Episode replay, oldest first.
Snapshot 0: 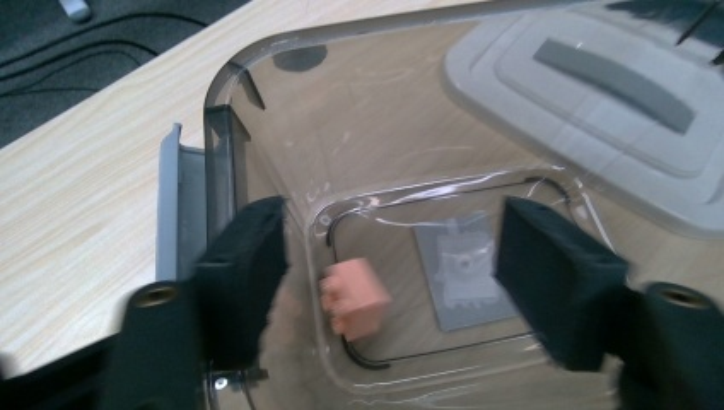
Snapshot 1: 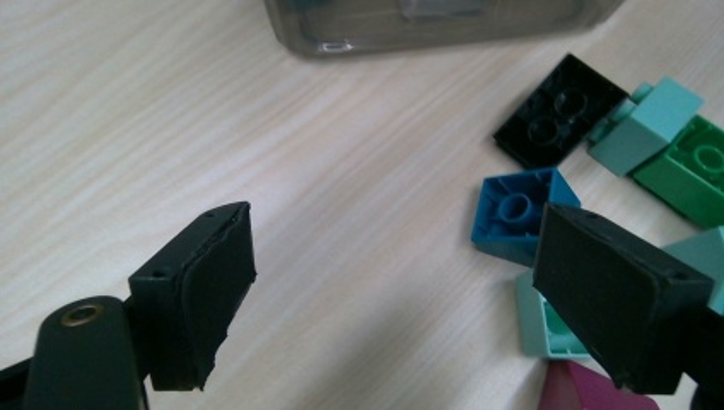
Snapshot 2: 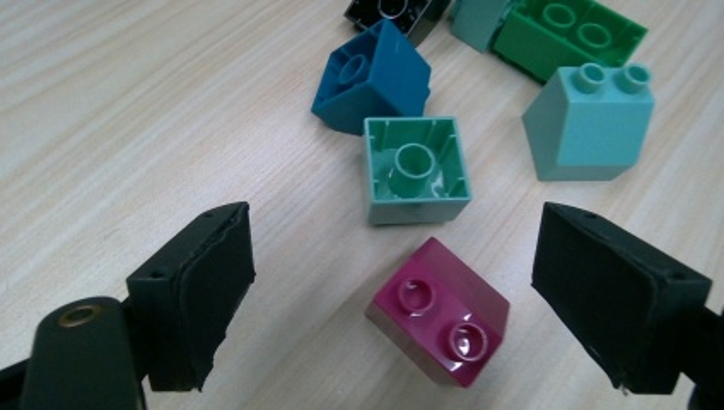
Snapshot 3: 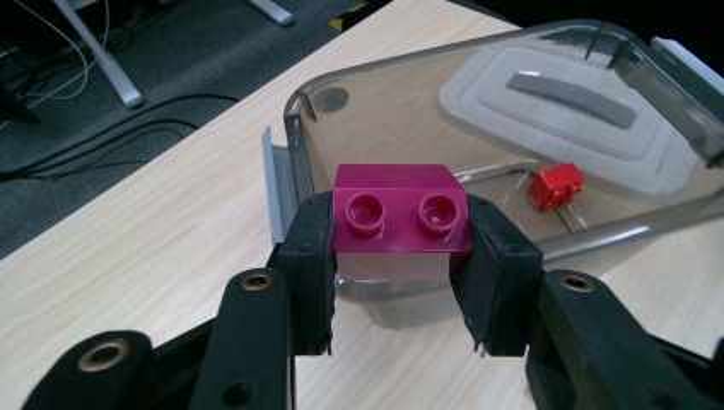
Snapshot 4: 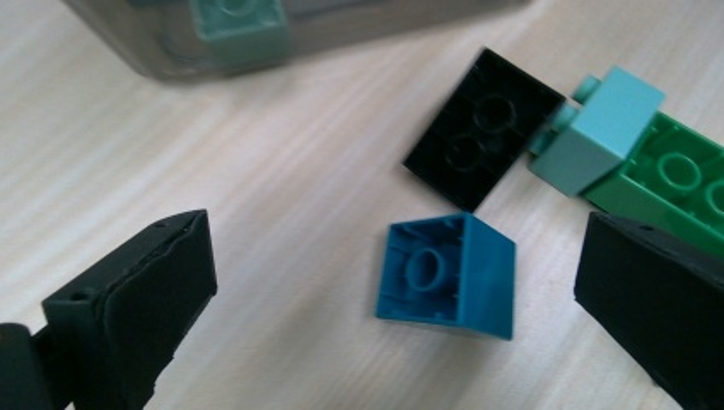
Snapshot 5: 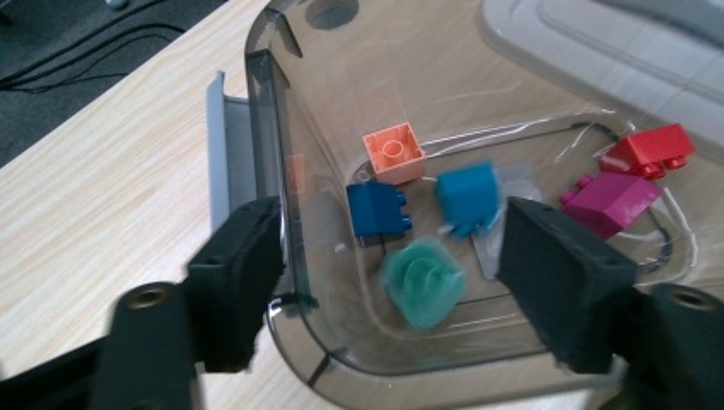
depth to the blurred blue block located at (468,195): 22 centimetres
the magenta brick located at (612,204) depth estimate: 20 centimetres
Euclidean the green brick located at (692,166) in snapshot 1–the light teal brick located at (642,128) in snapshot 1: 3 centimetres
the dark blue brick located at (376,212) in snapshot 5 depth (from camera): 21 centimetres
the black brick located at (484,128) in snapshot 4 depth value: 13 centimetres
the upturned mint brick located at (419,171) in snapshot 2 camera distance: 13 centimetres
